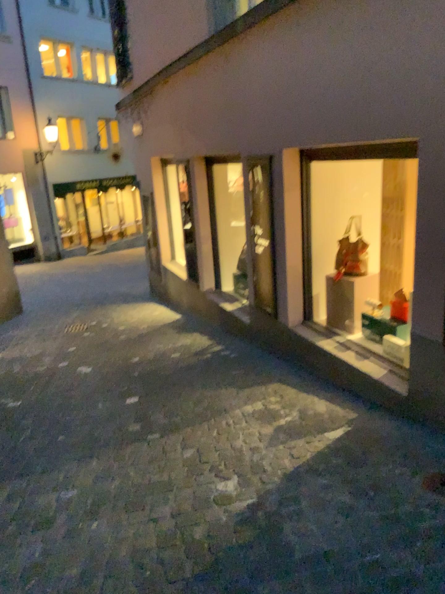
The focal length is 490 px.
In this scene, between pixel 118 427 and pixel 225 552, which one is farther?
pixel 118 427

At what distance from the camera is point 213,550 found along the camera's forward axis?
1956 millimetres

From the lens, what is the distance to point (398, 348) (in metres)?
3.51

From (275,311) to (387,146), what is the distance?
1.90m

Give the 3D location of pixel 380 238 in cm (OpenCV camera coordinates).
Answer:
(143, -46, 446)

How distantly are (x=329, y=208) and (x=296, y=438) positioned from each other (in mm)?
2099

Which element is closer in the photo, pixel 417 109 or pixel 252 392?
pixel 417 109

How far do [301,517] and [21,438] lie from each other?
2.05 meters

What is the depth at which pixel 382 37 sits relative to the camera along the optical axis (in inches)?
106

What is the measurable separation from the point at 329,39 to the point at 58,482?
312cm

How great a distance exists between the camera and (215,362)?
4.50m

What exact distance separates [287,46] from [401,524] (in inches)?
126

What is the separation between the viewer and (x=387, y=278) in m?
4.55

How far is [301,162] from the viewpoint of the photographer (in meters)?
3.92

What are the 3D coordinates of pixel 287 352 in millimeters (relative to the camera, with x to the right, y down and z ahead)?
(597, 563, 4473)

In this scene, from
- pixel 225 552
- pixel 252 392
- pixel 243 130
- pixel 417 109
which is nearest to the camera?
pixel 225 552

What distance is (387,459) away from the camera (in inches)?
99.0

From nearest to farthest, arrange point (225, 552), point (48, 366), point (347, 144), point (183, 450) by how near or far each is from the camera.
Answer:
point (225, 552), point (183, 450), point (347, 144), point (48, 366)

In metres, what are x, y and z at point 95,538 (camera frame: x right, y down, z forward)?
(-0.55, 1.07, 2.14)

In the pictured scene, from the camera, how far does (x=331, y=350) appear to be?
12.4 ft

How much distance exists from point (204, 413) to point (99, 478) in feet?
2.95

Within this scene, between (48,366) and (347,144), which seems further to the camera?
(48,366)

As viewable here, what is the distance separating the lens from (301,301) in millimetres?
4293
